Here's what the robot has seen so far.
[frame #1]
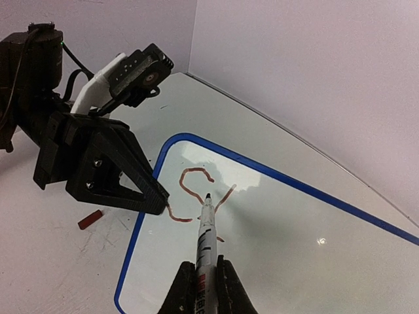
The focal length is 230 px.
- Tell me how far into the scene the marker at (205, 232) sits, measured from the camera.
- 10.7 centimeters
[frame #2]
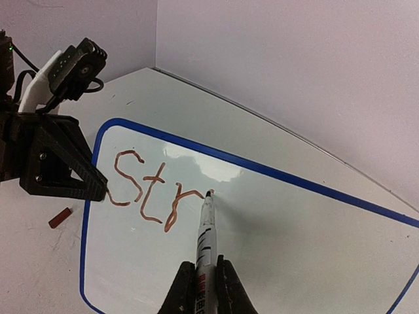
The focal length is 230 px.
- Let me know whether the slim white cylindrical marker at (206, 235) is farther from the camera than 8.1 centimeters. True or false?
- true
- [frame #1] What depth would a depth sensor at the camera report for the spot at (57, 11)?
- 35.3 centimeters
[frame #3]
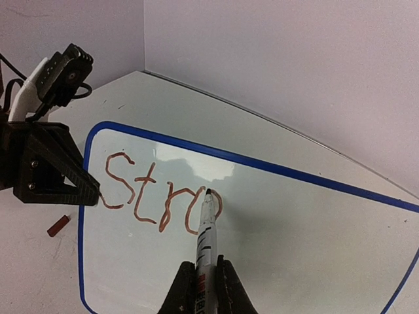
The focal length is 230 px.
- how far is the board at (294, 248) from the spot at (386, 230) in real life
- 7.6 centimeters
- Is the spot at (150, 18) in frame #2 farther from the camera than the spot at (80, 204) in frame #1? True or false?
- true
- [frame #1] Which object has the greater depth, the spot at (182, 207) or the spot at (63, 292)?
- the spot at (63, 292)
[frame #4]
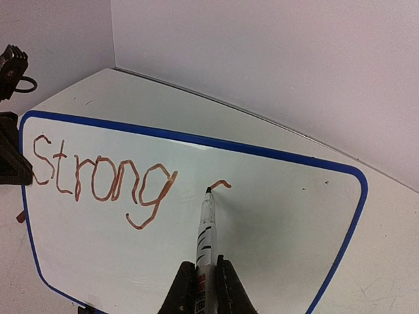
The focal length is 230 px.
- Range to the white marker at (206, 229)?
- 11.0 centimeters
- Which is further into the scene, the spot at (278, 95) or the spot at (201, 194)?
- the spot at (278, 95)
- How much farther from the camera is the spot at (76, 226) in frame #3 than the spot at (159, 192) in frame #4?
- 14.1 centimeters
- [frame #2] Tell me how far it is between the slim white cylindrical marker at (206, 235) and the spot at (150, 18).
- 74.5 centimeters
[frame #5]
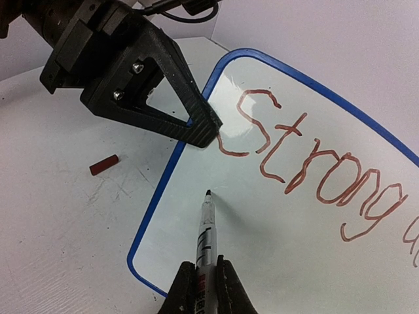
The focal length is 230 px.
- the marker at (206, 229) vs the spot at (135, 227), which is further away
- the spot at (135, 227)
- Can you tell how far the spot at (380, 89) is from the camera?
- 40.1 centimeters
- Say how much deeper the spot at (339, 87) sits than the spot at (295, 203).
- 34.5 centimeters
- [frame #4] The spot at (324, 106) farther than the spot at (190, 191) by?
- 32.2 centimeters
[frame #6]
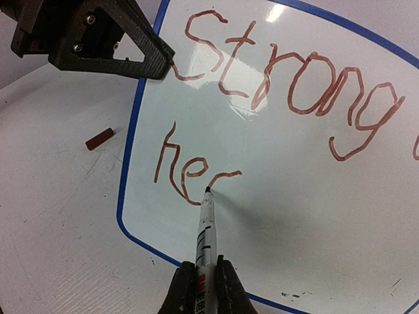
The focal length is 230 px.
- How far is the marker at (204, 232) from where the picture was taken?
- 11.0 centimeters
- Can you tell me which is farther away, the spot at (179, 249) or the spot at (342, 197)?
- the spot at (179, 249)
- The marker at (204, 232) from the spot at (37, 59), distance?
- 56.0 centimeters
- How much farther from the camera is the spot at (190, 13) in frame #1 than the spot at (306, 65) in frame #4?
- 19.6 centimeters
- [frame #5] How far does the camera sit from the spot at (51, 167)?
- 25.4 centimeters
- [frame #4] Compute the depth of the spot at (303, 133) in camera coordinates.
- 54.2 centimeters
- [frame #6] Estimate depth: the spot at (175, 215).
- 16.3 centimeters
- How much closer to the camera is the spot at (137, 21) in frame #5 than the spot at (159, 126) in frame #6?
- 4.1 centimeters
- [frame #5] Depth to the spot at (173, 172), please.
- 15.2 centimeters
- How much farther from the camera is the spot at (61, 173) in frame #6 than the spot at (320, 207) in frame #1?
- 11.4 centimeters
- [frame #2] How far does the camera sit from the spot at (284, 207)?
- 13.6 centimeters
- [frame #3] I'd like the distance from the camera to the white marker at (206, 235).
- 10.4 centimeters
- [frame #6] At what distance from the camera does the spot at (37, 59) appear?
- 39.8 centimeters
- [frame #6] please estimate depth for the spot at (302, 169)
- 12.4 centimeters
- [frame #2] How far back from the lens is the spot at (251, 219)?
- 14.1 centimeters
